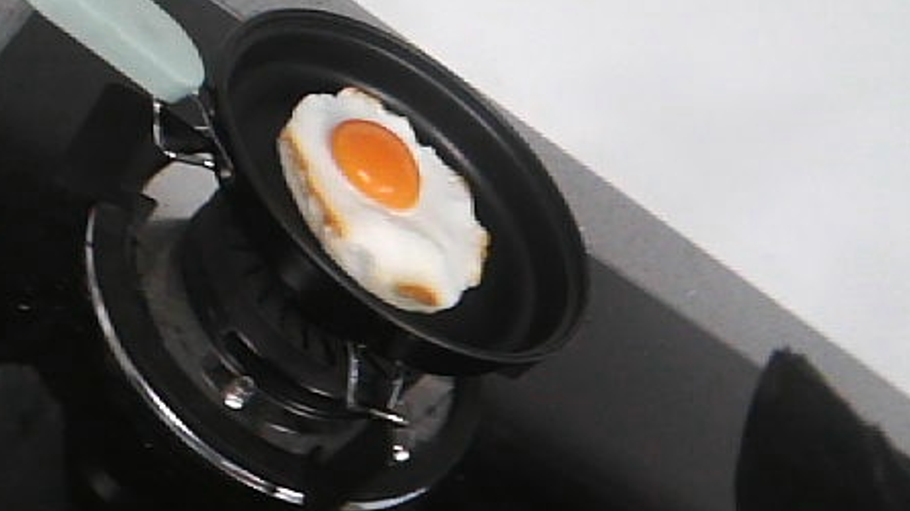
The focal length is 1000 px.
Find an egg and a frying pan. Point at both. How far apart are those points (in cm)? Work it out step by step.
Egg: at (387, 211), depth ≈ 36.6 cm
Frying pan: at (289, 54), depth ≈ 39.0 cm
Gap in the image plane ≈ 7.3 cm
Depth gap = 39.0 − 36.6 = 2.4 cm
Distance = √(gap in the image plane² + depth gap²) = √(7.3² + 2.4²) = 7.7 cm
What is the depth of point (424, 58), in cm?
43.5
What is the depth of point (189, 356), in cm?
34.7
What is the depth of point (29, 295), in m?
0.335
